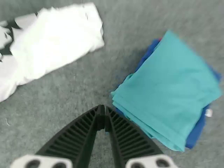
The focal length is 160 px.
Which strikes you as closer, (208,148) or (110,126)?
(110,126)

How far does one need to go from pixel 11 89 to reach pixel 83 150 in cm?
25.0

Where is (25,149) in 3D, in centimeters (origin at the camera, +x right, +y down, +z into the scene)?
(-14.9, 10.8, 26.1)

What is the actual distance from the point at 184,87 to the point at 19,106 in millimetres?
278

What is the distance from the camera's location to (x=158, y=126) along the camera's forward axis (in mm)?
233

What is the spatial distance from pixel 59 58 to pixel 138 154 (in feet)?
0.85

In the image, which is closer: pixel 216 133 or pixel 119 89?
pixel 119 89

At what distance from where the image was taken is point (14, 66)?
0.921 feet

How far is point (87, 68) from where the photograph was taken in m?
0.30

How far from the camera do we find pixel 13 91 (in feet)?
0.90

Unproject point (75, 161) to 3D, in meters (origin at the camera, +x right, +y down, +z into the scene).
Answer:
(-0.019, 0.037, 0.076)

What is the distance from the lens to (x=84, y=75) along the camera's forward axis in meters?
0.30

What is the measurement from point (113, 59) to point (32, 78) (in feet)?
0.50

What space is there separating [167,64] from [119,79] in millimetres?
94

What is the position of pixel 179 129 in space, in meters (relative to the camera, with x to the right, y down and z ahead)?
(0.096, 0.067, 0.236)

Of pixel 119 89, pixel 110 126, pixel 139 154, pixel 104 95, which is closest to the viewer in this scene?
pixel 139 154

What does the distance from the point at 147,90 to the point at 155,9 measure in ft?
0.67

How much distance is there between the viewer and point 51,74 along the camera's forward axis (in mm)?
290

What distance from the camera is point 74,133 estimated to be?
0.10 m

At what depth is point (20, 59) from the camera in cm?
28.6

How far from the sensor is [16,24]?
0.969 ft

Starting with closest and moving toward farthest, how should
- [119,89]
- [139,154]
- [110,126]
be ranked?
[139,154] < [110,126] < [119,89]
